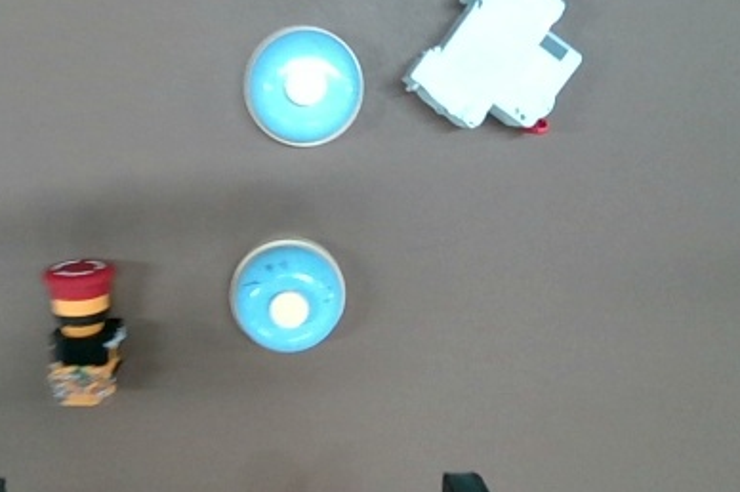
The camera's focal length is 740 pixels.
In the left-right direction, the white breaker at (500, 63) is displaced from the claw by 127 mm to the right.
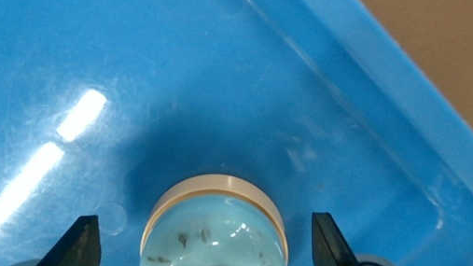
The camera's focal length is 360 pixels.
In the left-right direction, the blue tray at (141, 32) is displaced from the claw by 27 mm to the left.
